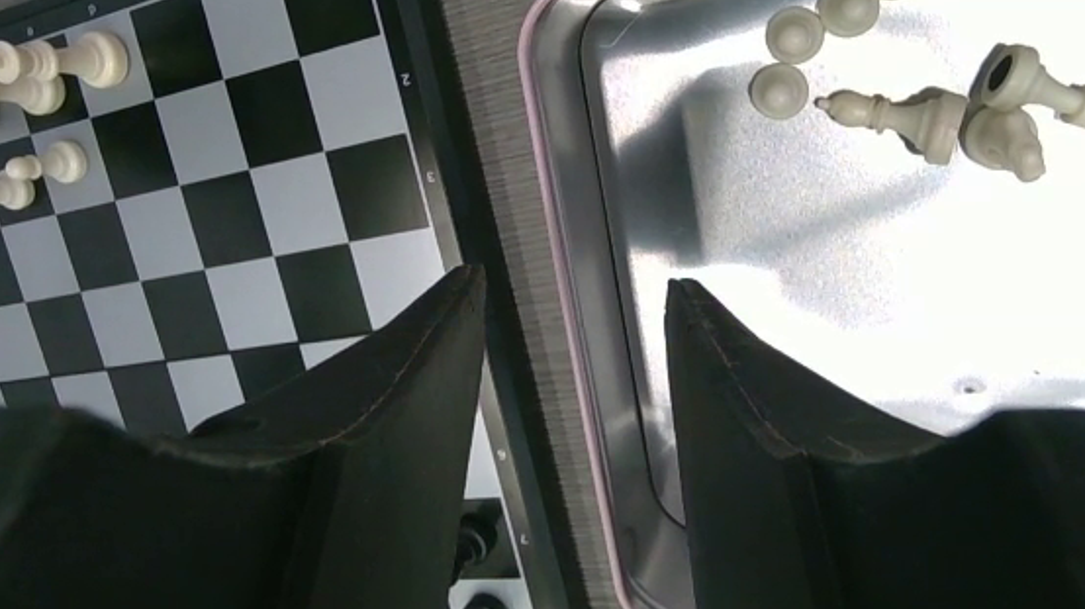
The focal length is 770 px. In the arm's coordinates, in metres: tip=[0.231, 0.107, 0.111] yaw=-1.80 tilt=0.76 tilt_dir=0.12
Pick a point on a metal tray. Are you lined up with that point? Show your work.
Metal tray: at (956, 294)
Spot straight below the gripper: (673, 209)
Error right in the picture ≈ 0.083 m
Error up in the picture ≈ -0.021 m
Picture right, in the arm's axes = (cos(yaw), sin(yaw)) = (cos(-1.80), sin(-1.80)) = (-0.227, -0.974)
Picture up, in the arm's axes = (-sin(yaw), cos(yaw)) = (0.974, -0.227)
Move = error right · picture right + error up · picture up = 0.083 · (-0.227, -0.974) + (-0.021) · (0.974, -0.227) = (-0.039, -0.076) m
Goal = tip + move = (0.231, 0.107) + (-0.039, -0.076) = (0.192, 0.031) m
Distance to move = √((-0.039)² + (-0.076)²) = 0.085 m
Lined up (within 0.02 m)? 0.085 ≥ 0.02, so no
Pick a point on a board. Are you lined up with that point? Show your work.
Board: at (273, 190)
Spot straight below the gripper: (673, 209)
Error right in the picture ≈ -0.136 m
Error up in the picture ≈ 0.001 m
Picture right, in the arm's axes = (cos(yaw), sin(yaw)) = (cos(-1.80), sin(-1.80)) = (-0.227, -0.974)
Picture up, in the arm's axes = (-sin(yaw), cos(yaw)) = (0.974, -0.227)
Move = error right · picture right + error up · picture up = -0.136 · (-0.227, -0.974) + 0.001 · (0.974, -0.227) = (0.032, 0.132) m
Goal = tip + move = (0.231, 0.107) + (0.032, 0.132) = (0.263, 0.239) m
Distance to move = √(0.032² + 0.132²) = 0.136 m
Lined up (within 0.02 m)? 0.136 ≥ 0.02, so no
